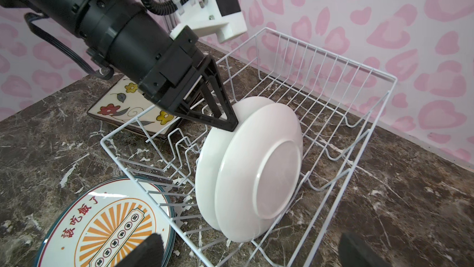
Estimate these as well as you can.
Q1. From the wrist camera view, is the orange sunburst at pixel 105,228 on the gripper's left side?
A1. Yes

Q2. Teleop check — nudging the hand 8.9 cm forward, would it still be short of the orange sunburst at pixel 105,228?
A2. Yes

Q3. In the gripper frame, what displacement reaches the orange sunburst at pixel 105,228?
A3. Left by 24.9 cm, down by 17.8 cm, forward by 14.8 cm

